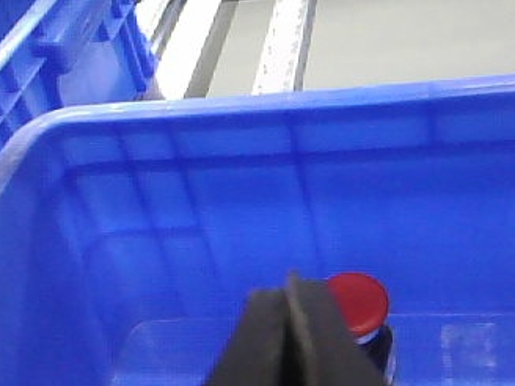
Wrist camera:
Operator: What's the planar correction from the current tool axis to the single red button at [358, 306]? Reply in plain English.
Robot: Move 1.5 in right and 5.6 in down.
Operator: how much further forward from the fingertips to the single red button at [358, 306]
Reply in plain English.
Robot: I'd say 9.0 in.
